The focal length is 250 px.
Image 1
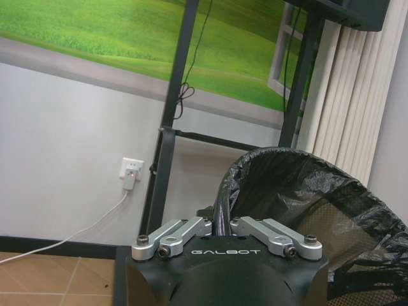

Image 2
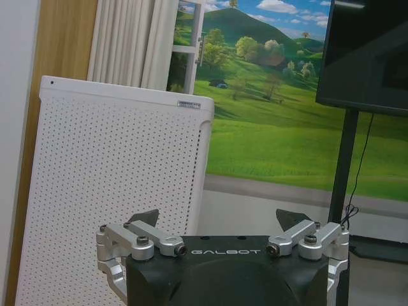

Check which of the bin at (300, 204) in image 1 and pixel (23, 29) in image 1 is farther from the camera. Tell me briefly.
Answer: Pixel (23, 29) in image 1, I'd say.
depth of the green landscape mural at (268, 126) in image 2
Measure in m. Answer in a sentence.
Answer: Its depth is about 1.275 m.
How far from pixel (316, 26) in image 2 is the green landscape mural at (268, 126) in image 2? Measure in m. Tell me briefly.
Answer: Around 0.555 m.
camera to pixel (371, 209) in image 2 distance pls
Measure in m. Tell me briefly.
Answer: Roughly 1.251 m from the viewpoint.
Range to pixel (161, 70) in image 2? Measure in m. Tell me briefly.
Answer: About 1.181 m.
